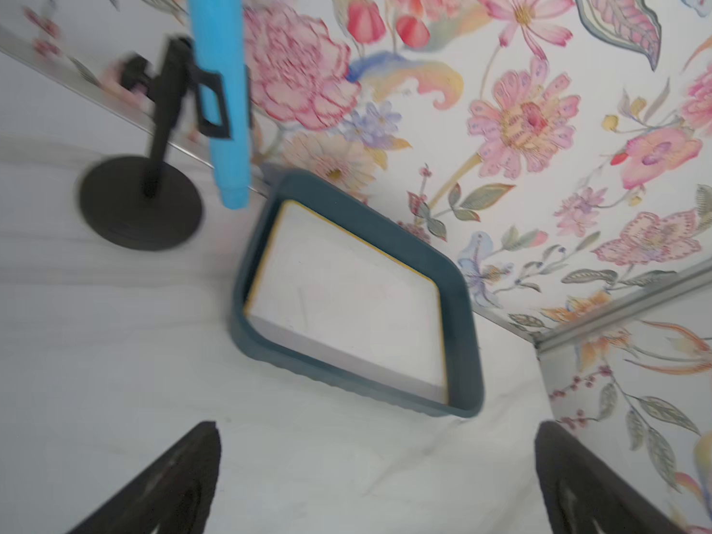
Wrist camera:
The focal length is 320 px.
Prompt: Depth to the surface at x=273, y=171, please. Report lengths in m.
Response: ~0.509 m

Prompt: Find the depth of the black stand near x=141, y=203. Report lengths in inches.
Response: ~14.4 in

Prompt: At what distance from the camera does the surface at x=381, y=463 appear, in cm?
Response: ~37.8 cm

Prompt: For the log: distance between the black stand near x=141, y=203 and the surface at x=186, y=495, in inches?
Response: ~14.1 in

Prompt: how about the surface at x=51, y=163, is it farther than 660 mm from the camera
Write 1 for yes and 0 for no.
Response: 0

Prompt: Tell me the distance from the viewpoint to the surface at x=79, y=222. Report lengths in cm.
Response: ~33.9 cm

